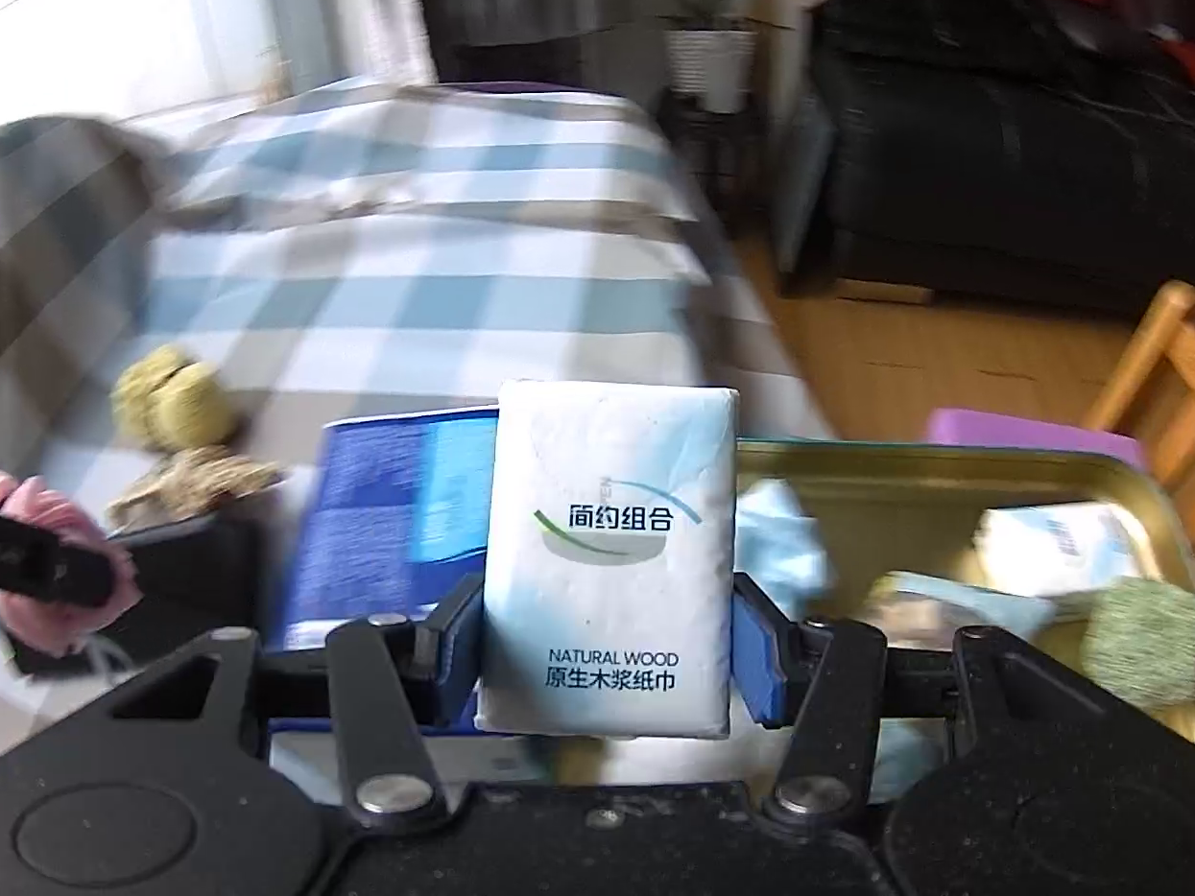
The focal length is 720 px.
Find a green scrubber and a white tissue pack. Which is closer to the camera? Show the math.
Green scrubber: pixel (1147, 642), depth ~ 21.3 cm
White tissue pack: pixel (609, 572), depth ~ 12.0 cm
Compare the depths: 12.0 < 21.3
Closer: white tissue pack
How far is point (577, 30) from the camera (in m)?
0.869
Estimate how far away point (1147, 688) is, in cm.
20.7
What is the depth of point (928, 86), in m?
0.868
